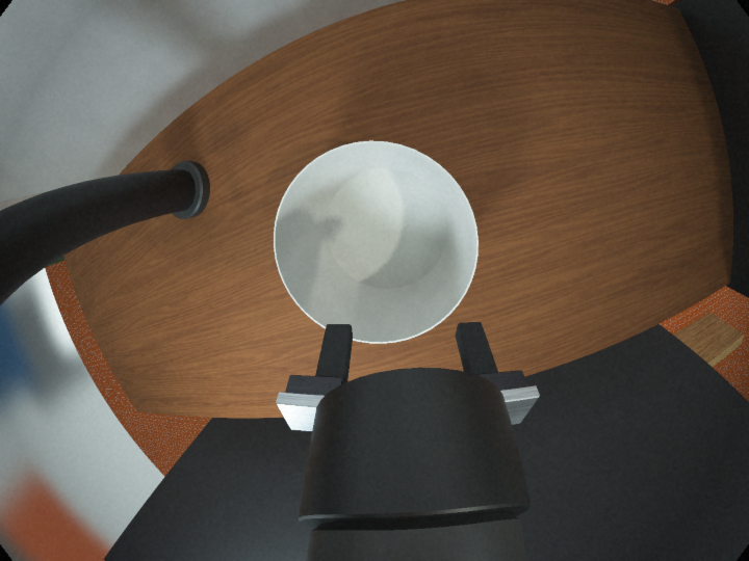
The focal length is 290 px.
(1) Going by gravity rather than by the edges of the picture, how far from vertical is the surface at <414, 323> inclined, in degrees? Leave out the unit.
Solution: 2
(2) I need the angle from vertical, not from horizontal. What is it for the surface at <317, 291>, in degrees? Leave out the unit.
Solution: 4
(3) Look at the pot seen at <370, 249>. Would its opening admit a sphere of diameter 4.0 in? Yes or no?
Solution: yes
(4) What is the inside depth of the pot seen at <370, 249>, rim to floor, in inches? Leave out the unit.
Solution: 4.4
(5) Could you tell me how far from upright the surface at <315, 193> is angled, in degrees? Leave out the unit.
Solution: 7
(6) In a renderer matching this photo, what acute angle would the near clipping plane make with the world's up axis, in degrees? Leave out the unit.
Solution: 70
